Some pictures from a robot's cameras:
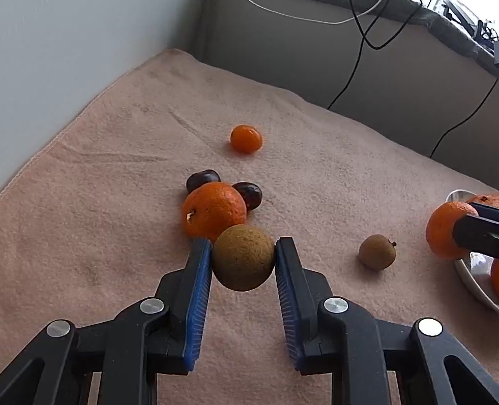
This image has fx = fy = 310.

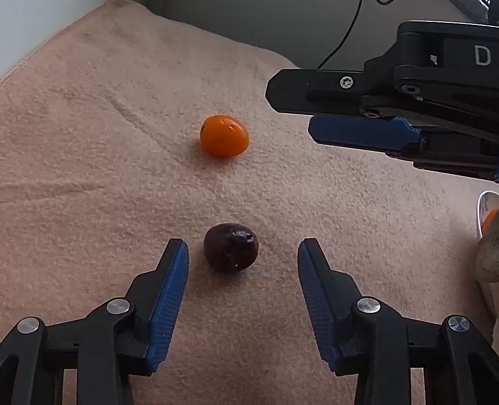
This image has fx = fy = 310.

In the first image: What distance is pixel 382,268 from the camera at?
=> about 228 mm
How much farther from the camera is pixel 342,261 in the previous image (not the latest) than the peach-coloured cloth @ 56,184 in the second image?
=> 102 mm
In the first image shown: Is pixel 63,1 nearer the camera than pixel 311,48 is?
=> yes
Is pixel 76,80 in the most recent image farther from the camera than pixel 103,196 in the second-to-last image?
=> no
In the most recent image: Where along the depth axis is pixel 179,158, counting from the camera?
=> about 168 mm
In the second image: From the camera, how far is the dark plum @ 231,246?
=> about 133 mm
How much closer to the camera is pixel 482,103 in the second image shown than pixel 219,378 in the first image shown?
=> 78 mm
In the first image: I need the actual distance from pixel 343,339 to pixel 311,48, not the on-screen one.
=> about 493 mm
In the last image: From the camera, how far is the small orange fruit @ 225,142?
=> about 172 mm
